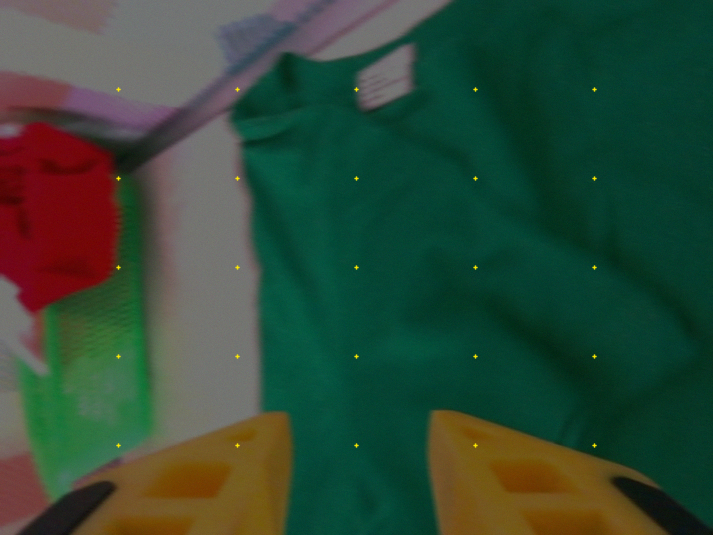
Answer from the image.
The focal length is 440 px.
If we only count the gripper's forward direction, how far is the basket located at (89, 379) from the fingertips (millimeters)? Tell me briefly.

Something like 272 mm.

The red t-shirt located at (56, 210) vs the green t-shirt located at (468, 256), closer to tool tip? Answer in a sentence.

Pretty sure it's the green t-shirt.

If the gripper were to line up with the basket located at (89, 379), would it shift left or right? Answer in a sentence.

The answer is left.

